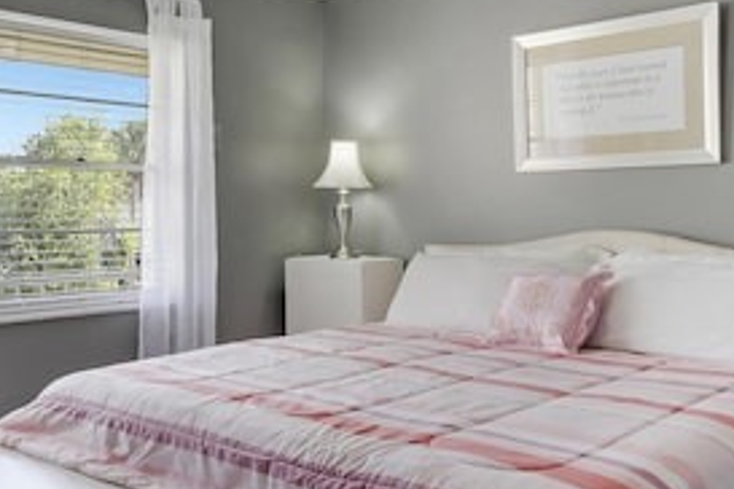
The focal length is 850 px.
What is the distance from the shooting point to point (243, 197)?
4216mm

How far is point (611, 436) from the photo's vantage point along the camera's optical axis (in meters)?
1.78

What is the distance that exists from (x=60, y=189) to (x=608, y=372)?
2.35m

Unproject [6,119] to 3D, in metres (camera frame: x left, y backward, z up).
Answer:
(1.46, -3.39, 0.51)

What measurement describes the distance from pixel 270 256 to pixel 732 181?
7.23ft

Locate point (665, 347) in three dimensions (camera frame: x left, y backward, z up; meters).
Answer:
(-0.95, -2.75, -0.33)

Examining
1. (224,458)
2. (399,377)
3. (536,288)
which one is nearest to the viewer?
(224,458)

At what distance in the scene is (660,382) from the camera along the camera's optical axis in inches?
91.2

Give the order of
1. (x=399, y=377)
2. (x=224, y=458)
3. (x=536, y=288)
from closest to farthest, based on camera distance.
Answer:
(x=224, y=458), (x=399, y=377), (x=536, y=288)

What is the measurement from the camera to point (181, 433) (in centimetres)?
199

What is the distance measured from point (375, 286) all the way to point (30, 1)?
1.94 m

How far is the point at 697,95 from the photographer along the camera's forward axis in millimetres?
3247

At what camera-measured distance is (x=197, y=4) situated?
3.86 meters

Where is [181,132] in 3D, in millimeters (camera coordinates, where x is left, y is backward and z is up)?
(834, -3780, 501)

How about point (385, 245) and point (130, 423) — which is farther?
point (385, 245)

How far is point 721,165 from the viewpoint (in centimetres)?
323

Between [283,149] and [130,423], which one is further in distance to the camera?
[283,149]

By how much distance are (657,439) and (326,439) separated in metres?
0.68

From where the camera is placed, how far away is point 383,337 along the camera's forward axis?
312 centimetres

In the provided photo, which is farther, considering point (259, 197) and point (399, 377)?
point (259, 197)

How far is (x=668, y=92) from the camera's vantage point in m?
3.32

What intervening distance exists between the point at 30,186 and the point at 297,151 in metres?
1.46

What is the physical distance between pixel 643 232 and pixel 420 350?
1169mm
